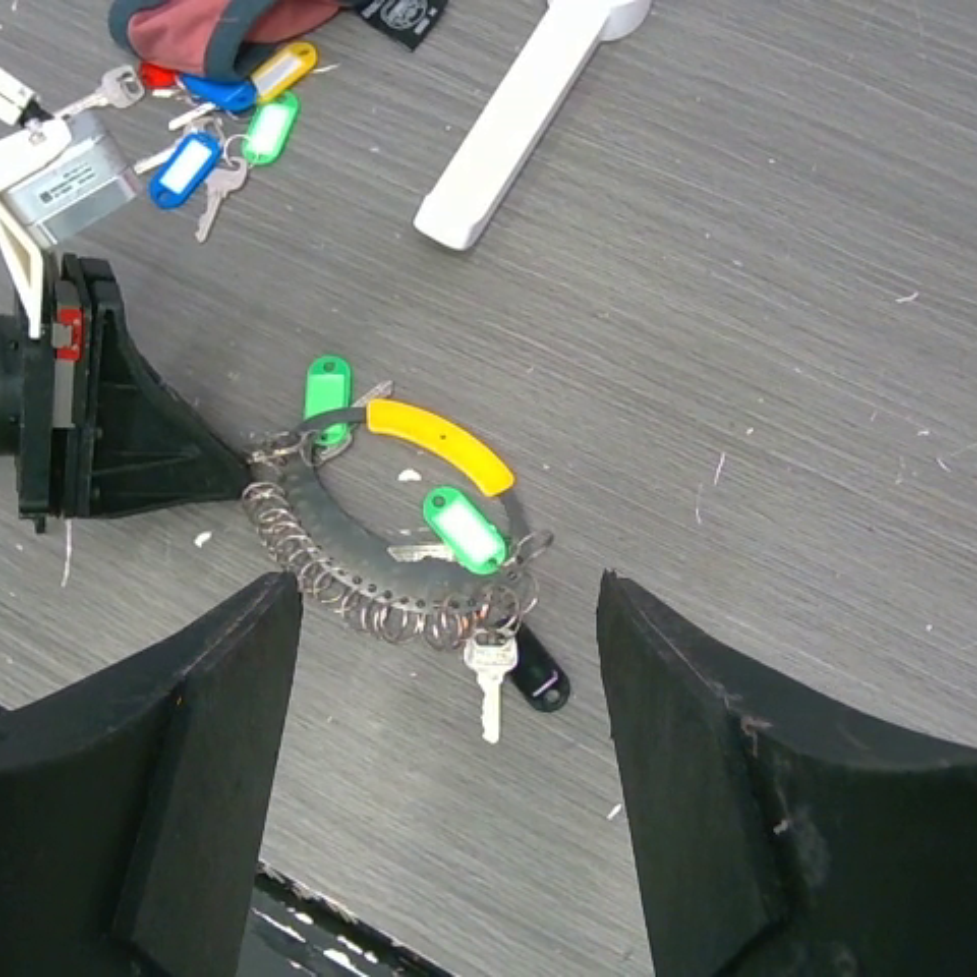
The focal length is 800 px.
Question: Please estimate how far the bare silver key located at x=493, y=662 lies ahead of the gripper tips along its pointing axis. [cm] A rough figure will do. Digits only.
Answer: 10

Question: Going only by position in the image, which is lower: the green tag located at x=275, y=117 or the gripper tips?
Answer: The gripper tips.

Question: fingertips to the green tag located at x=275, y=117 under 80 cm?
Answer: Yes.

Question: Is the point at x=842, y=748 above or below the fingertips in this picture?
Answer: Below.

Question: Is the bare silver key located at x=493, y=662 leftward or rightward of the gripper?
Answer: right

